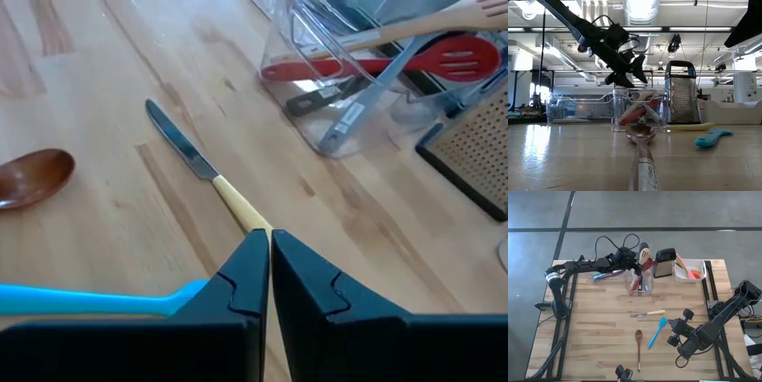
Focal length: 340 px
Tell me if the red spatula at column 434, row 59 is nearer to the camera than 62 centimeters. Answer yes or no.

Yes

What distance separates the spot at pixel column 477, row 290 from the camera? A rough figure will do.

33 centimeters

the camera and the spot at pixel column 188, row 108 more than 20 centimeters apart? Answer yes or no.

Yes

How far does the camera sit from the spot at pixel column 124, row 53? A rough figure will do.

35 centimeters

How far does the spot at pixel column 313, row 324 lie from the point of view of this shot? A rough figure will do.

7 centimeters

